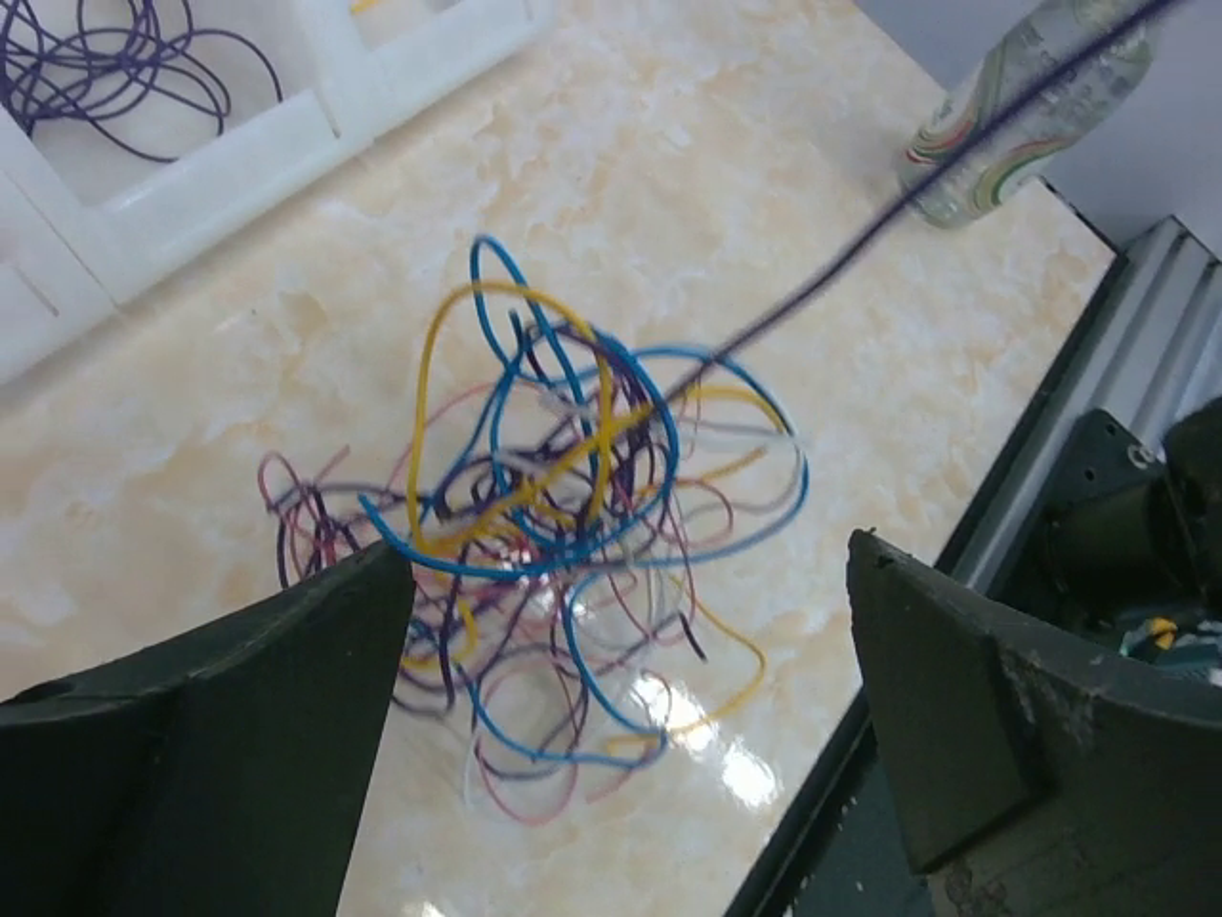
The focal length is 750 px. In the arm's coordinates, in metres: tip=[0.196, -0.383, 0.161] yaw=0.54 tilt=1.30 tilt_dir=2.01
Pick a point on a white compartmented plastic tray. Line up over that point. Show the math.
White compartmented plastic tray: pixel (358, 71)
Where the gripper would land: (499, 661)
Error right in the picture ≈ -0.081 m
Error up in the picture ≈ 0.213 m
Picture right, in the arm's axes = (cos(yaw), sin(yaw)) = (cos(0.54), sin(0.54)) = (0.858, 0.514)
Picture up, in the arm's axes = (-sin(yaw), cos(yaw)) = (-0.514, 0.858)
Move = error right × picture right + error up × picture up = -0.081 × (0.858, 0.514) + 0.213 × (-0.514, 0.858) = (-0.179, 0.141) m
Goal = tip + move = (0.196, -0.383) + (-0.179, 0.141) = (0.017, -0.242) m
Length of the move = √((-0.179)² + 0.141²) = 0.228 m
Already lined up (within 0.02 m)? 0.228 ≥ 0.02, so no
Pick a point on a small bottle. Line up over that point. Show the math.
Small bottle: pixel (1066, 109)
Where the gripper would land: (499, 661)
Error right in the picture ≈ 0.243 m
Error up in the picture ≈ 0.261 m
Picture right, in the arm's axes = (cos(yaw), sin(yaw)) = (cos(0.54), sin(0.54)) = (0.858, 0.514)
Picture up, in the arm's axes = (-sin(yaw), cos(yaw)) = (-0.514, 0.858)
Move = error right × picture right + error up × picture up = 0.243 × (0.858, 0.514) + 0.261 × (-0.514, 0.858) = (0.074, 0.349) m
Goal = tip + move = (0.196, -0.383) + (0.074, 0.349) = (0.270, -0.034) m
Length of the move = √(0.074² + 0.349²) = 0.357 m
Already lined up (within 0.02 m)? 0.357 ≥ 0.02, so no
